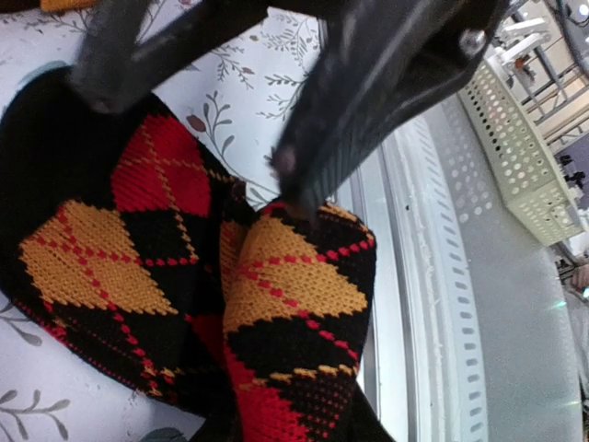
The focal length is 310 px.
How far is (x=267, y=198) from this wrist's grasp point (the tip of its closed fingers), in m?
0.07

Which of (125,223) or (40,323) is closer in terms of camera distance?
(40,323)

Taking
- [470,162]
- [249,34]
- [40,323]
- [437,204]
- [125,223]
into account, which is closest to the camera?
[40,323]

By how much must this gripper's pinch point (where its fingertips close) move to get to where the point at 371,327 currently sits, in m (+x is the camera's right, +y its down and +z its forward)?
(0.037, 0.000, 0.044)

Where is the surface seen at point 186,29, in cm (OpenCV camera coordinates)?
(-3.0, -5.3, 7.5)

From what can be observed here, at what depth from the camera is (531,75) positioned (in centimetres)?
299.1

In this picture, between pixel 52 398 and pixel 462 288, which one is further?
pixel 462 288

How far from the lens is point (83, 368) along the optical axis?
71mm

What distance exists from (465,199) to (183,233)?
0.26m

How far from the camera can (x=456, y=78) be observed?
0.07 metres

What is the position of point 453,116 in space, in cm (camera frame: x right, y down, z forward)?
(22.0, -13.6, 37.4)

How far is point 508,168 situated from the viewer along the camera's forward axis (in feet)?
1.14

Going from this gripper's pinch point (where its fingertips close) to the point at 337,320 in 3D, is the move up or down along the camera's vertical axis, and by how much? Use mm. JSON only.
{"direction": "up", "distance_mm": 28}

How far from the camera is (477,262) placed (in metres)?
0.22

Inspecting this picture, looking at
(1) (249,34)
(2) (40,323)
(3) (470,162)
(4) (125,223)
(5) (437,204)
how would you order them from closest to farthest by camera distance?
(2) (40,323) → (4) (125,223) → (1) (249,34) → (5) (437,204) → (3) (470,162)

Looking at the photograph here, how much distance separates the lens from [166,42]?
0.230 feet

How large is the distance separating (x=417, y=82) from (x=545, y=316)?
41.2 centimetres

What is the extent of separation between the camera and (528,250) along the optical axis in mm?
345

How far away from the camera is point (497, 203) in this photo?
12.88 inches

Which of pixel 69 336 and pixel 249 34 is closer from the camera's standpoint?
pixel 69 336

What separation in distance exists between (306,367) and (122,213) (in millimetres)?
66

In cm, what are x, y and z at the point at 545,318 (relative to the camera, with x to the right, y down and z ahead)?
(32.8, 13.1, 30.0)

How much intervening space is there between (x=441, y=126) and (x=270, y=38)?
0.22 metres

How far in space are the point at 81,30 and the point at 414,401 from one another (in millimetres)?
254

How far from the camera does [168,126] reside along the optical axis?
100 mm

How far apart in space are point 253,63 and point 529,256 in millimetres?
410

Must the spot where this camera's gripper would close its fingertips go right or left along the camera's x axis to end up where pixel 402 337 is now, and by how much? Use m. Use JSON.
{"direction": "right", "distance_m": 0.056}
